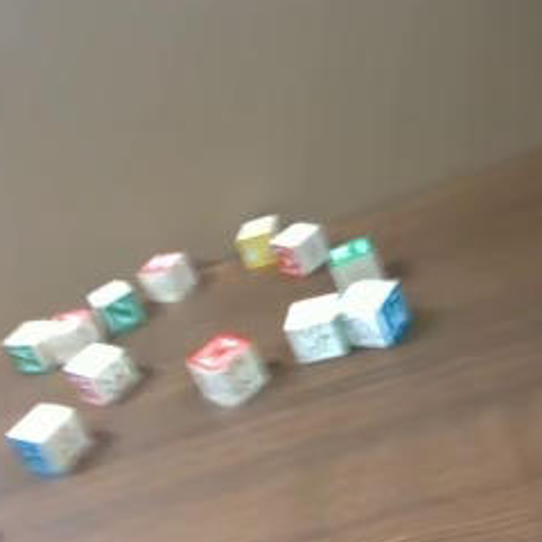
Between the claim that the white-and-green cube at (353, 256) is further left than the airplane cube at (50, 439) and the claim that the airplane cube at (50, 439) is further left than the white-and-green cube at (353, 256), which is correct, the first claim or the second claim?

the second claim

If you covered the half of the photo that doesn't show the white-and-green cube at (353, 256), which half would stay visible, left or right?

right

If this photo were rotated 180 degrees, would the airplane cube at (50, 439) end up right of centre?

yes

